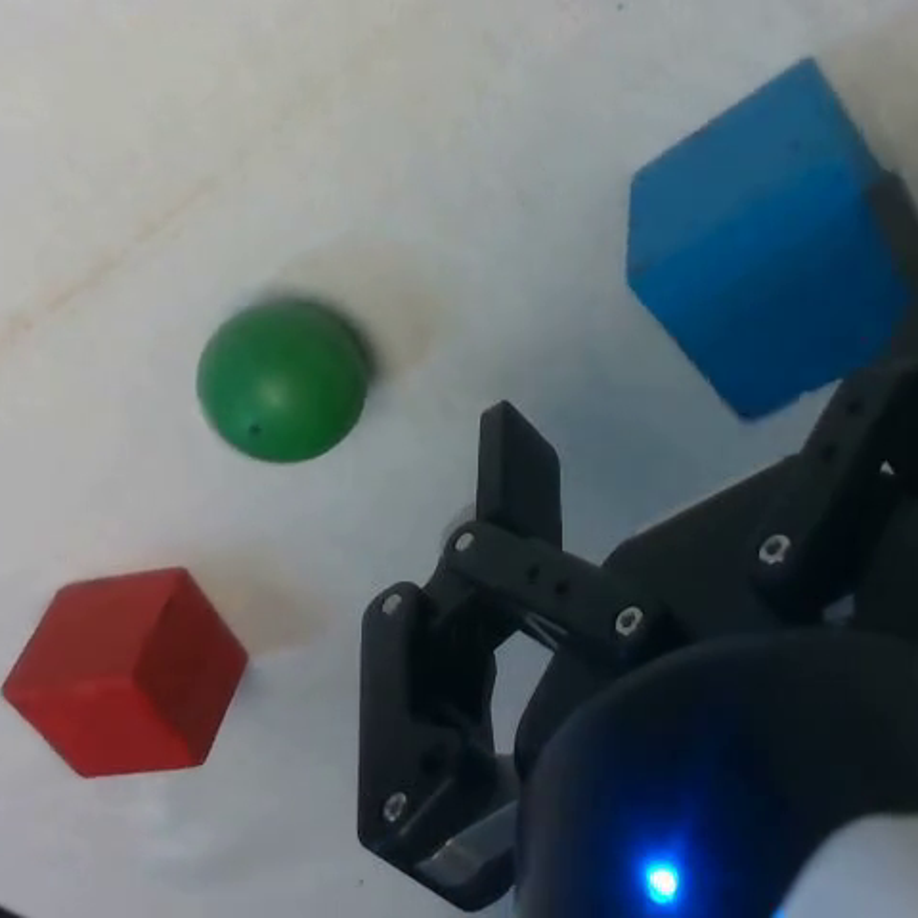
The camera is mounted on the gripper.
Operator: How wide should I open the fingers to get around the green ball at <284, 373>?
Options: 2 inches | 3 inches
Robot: 2 inches
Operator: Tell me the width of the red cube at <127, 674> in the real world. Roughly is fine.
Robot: 3 inches.
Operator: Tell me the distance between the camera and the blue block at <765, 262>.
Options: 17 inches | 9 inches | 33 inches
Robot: 9 inches
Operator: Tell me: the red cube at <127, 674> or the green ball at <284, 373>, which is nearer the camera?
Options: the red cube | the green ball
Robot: the green ball
